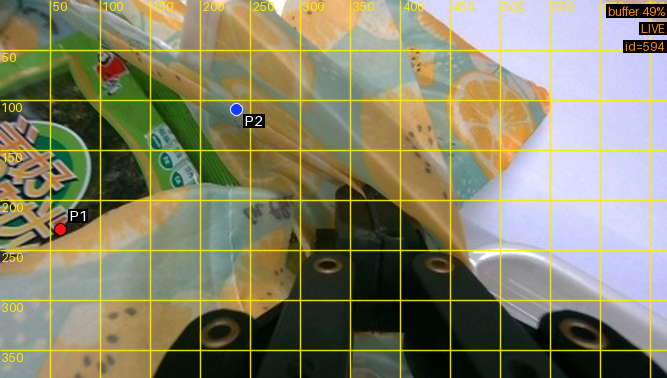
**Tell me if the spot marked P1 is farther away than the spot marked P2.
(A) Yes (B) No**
A

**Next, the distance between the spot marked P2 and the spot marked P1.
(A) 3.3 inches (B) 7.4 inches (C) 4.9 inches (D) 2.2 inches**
A

